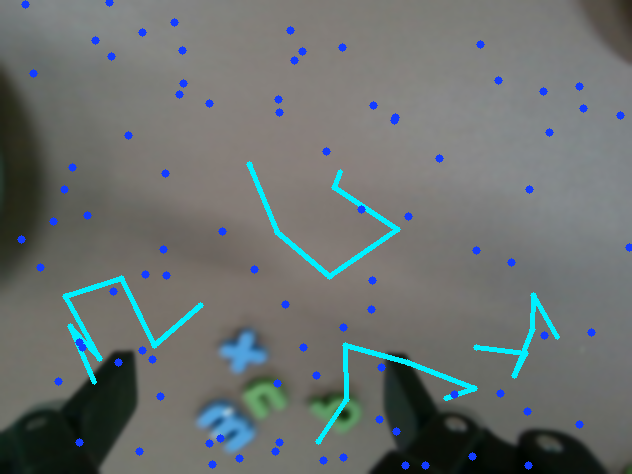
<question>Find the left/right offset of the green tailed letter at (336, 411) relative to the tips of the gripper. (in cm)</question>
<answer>In the left-right direction, the green tailed letter at (336, 411) is displaced from the claw by 4.4 cm right.</answer>
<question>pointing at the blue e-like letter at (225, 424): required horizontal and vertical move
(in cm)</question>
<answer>Centering the claw on the blue e-like letter at (225, 424) means moving it 3.1 cm left and 9.0 cm down.</answer>
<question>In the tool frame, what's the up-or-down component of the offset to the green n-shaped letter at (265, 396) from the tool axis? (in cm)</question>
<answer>To bring the jaws onto the green n-shaped letter at (265, 396) vertically in the wrist view, the gripper should travel 7.1 cm down.</answer>
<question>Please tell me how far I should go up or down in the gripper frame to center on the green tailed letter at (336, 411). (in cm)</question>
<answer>In tool coordinates, the vertical delta from the gripper's pointing axis to the green tailed letter at (336, 411) is 8.3 cm down.</answer>
